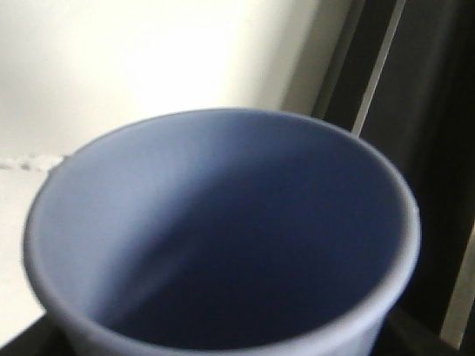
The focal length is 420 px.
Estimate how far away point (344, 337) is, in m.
0.066
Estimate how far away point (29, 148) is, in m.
0.348
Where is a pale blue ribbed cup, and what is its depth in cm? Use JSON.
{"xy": [224, 252], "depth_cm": 13.6}
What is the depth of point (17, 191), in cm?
34.4
